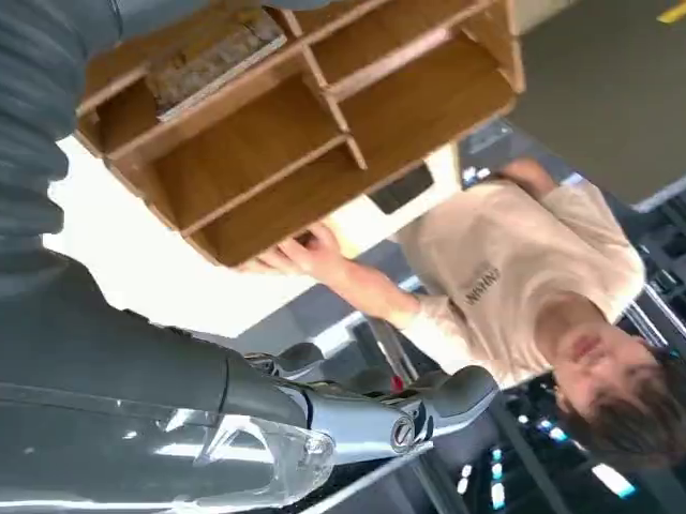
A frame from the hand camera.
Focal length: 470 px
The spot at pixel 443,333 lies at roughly 86.3 cm from the camera.
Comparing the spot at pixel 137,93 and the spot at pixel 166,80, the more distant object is the spot at pixel 137,93.
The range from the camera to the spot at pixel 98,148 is 21.2 cm.
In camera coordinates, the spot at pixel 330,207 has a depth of 26.3 cm.
